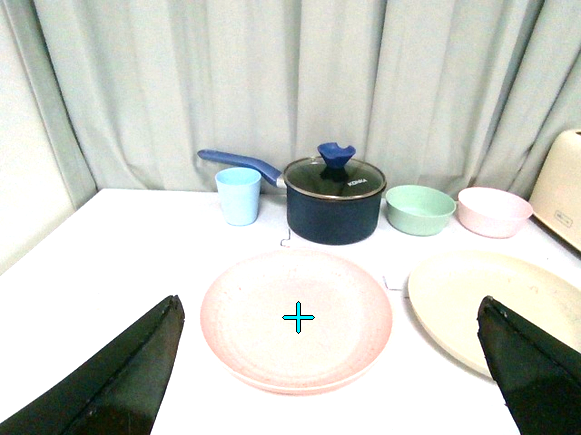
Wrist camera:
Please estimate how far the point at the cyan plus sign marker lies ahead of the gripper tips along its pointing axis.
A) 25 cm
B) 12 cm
A
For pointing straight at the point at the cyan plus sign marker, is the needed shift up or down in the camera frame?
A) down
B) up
A
